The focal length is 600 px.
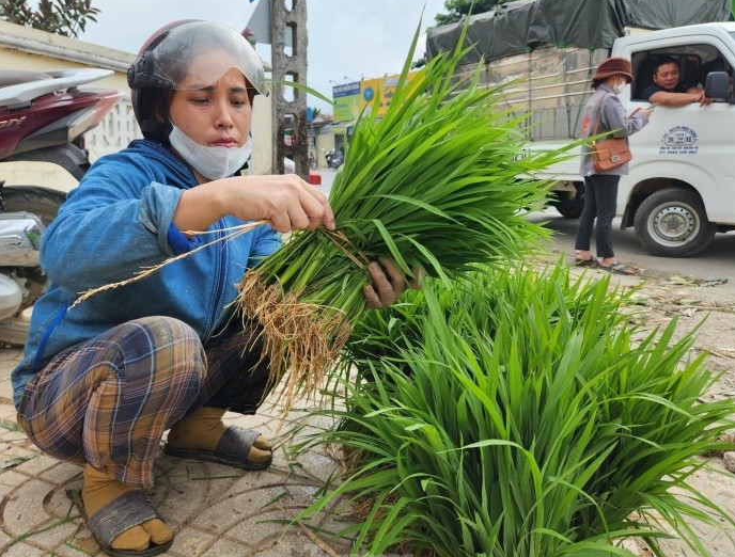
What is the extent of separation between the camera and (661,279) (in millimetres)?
5091

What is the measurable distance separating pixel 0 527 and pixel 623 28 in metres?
7.15

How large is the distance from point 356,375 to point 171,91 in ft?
3.16

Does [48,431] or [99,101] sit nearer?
[48,431]

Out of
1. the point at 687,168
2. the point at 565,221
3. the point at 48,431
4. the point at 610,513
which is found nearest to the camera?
the point at 610,513

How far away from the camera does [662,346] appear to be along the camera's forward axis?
1.37 m

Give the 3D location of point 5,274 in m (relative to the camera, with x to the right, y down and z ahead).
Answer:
(-1.69, -0.02, 2.77)

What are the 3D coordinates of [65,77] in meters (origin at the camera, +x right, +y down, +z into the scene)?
(-1.51, -1.01, 2.97)

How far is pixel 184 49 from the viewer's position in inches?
62.4

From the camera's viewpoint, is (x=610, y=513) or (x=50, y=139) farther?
(x=50, y=139)

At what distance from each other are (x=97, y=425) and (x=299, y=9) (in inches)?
237

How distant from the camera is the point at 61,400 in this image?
4.85ft

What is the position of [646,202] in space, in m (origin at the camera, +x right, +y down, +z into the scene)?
(2.77, -0.76, 5.97)

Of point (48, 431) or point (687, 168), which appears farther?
point (687, 168)

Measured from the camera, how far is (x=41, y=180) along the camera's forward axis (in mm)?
5641

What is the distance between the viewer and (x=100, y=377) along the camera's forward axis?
1.44 m

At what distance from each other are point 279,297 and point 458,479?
59cm

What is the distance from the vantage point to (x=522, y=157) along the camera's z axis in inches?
62.3

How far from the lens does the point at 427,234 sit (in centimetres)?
149

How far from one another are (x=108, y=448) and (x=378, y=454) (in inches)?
26.2

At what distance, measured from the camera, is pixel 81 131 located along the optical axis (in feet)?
10.0

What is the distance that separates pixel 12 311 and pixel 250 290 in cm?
185

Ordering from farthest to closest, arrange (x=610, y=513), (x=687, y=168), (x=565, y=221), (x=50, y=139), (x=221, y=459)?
(x=565, y=221) → (x=687, y=168) → (x=50, y=139) → (x=221, y=459) → (x=610, y=513)
